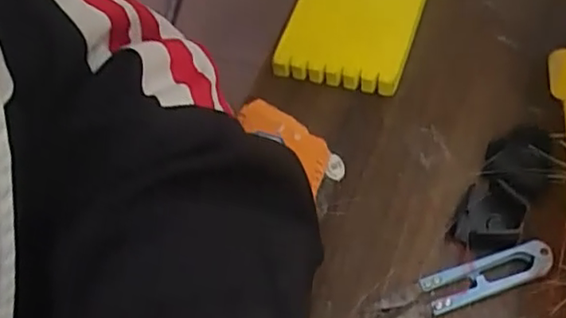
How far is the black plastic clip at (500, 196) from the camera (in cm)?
34.8
